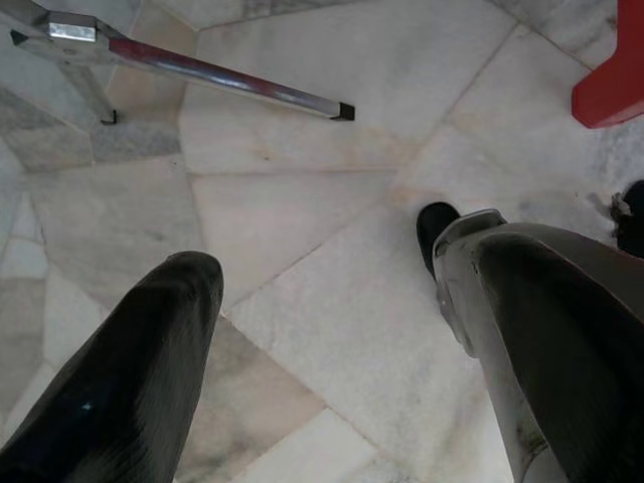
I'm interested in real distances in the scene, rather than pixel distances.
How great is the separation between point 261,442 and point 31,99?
0.711 meters

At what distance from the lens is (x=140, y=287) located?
0.242 ft

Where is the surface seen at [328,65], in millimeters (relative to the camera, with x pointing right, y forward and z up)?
(4, 623, 267)

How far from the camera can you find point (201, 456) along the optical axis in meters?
0.716

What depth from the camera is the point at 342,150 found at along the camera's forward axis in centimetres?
63.2

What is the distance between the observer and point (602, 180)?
588 mm

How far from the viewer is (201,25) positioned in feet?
2.128

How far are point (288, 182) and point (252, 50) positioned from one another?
8.38 inches

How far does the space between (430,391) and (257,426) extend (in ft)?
0.965

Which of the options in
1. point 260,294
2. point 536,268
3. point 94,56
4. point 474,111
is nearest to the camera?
point 536,268

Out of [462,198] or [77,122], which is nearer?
[462,198]

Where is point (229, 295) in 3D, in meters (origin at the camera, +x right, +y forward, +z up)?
(-0.158, 0.679, -0.089)

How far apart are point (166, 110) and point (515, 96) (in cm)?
54.1

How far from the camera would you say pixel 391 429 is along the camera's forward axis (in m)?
0.655

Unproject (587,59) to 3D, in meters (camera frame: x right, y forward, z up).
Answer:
(0.367, 0.575, 0.255)

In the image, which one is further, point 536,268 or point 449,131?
point 449,131

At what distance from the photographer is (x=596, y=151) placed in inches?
23.05

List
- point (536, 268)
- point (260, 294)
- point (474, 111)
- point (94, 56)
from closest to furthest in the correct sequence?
point (536, 268) → point (94, 56) → point (474, 111) → point (260, 294)

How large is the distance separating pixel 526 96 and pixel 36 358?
0.951 meters

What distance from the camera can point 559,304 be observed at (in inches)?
2.78

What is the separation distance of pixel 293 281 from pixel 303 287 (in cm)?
1.9

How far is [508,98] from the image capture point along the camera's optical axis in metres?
0.593

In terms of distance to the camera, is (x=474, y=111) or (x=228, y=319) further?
(x=228, y=319)
